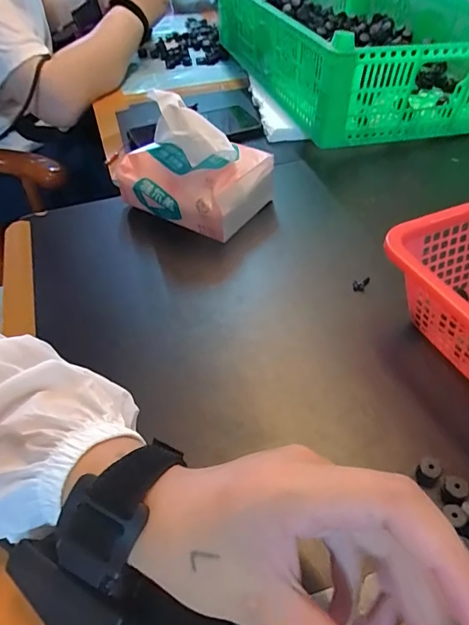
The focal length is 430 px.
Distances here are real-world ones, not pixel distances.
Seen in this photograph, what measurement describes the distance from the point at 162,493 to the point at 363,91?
48.7cm

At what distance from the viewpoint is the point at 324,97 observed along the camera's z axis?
51.6 centimetres

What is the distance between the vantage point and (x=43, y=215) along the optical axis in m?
0.489

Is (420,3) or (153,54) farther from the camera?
(153,54)

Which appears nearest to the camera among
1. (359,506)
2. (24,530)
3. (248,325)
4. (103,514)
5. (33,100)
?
(359,506)

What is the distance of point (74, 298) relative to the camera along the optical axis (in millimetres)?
393

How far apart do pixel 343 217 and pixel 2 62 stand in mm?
513

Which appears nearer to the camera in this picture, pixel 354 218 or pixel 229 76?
pixel 354 218

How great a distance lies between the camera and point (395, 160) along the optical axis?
0.539 metres

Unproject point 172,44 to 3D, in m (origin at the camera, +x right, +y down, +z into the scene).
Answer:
(-0.118, -0.513, 0.884)

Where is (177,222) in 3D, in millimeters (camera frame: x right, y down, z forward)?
(-57, -89, 448)

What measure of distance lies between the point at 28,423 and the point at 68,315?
0.569 feet

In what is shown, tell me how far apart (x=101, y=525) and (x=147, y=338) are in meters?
0.188

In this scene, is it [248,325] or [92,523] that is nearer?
[92,523]

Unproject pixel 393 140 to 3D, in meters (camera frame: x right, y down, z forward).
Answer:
(0.197, -0.210, 0.555)

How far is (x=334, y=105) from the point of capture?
0.511 meters

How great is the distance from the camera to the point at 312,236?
44.2cm

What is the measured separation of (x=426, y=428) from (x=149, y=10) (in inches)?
34.83

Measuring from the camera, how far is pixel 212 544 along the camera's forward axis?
15.6 centimetres

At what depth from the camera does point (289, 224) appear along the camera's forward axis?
45.4 cm

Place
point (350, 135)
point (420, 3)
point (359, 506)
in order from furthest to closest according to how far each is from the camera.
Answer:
point (420, 3) → point (350, 135) → point (359, 506)

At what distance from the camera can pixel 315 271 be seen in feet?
1.338

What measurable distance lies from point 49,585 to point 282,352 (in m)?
0.210
